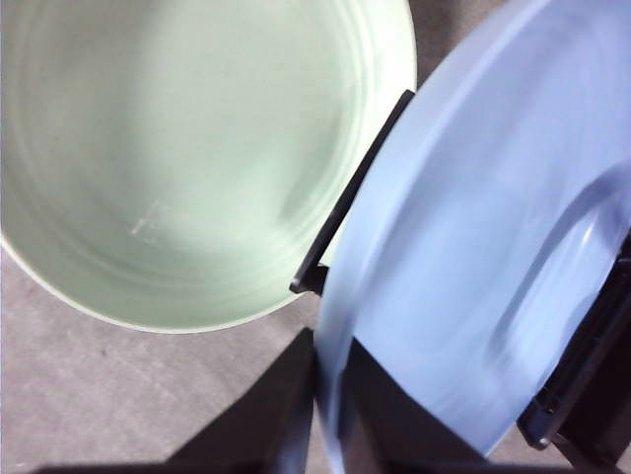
The distance between the lens and the spot at (x=250, y=364) is 0.279 meters.
The distance between the lens and the spot at (x=51, y=121) is 0.168 meters.
The distance between the lens and the spot at (x=356, y=381) is 0.089 meters.
The distance between the lens and the spot at (x=163, y=275) is 0.211 meters.
